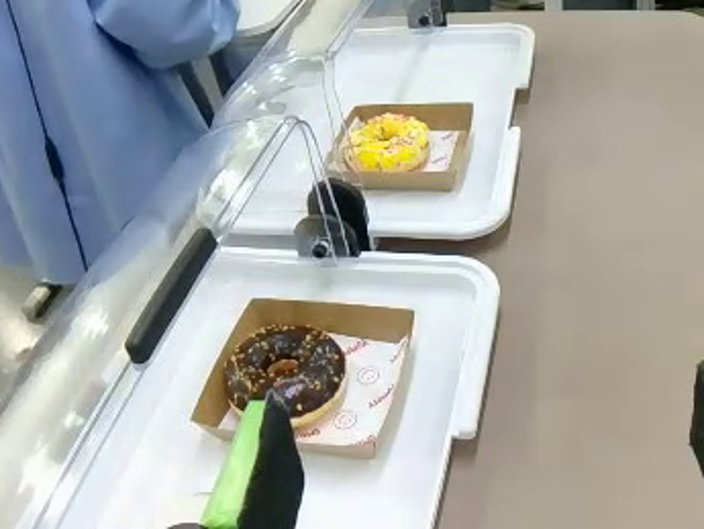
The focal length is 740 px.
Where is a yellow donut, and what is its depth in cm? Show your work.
Pixel: (392, 143)
Endpoints: (347, 143), (429, 143)
Size in pixels = 429 - 347 = 82 px
Real size ≈ 8.6 cm
Depth = focal length * real size / size in pixels = 740 * 8.6 / 82 = 77.6 cm
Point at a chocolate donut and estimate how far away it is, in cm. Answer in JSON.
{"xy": [296, 362], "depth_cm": 54.2}
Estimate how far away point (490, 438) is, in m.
0.50
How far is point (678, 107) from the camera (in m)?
0.83
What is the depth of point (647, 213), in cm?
68.4
